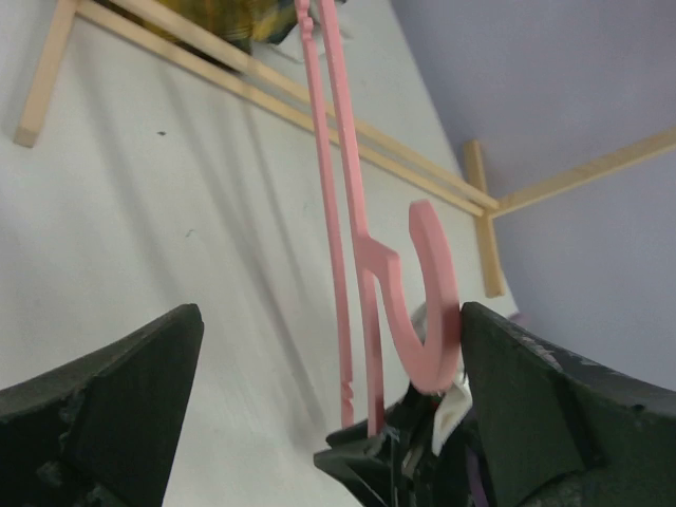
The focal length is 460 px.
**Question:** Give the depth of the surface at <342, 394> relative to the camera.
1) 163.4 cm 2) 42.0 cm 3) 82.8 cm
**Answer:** 2

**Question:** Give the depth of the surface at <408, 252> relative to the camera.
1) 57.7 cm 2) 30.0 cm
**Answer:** 1

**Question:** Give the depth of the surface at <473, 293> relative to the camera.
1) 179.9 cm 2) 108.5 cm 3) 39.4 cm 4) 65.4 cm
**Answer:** 4

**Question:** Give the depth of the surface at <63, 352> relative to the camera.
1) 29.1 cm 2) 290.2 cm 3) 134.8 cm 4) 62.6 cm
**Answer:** 1

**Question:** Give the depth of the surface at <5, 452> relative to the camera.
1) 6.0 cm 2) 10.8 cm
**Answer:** 1

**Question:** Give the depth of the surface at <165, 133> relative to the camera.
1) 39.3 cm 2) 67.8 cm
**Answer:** 1

